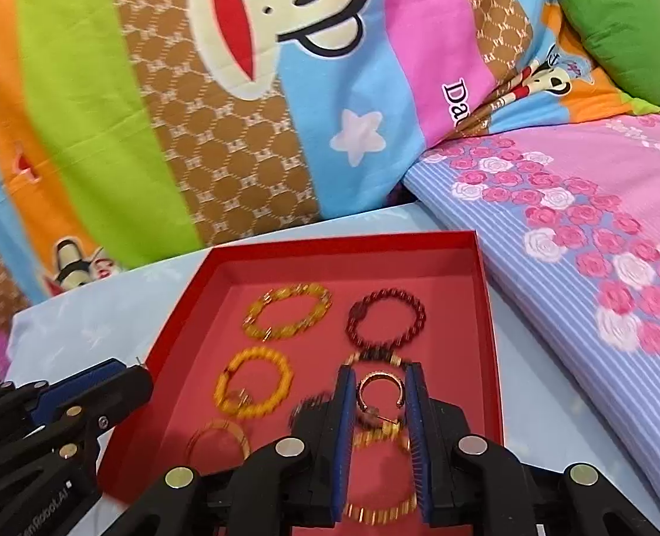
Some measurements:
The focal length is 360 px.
Estimate the camera's range to the spot at column 651, row 388. No need to be exact.
14 cm
In this picture, how far from the camera is the spot at column 550, row 93? No need to be exact.
41 cm
How far back from the lens is the spot at column 169, row 145? No need to be exact.
34 cm
The spot at column 219, row 309 is further than the spot at column 471, row 467 by how much? No need to be exact.
28 cm
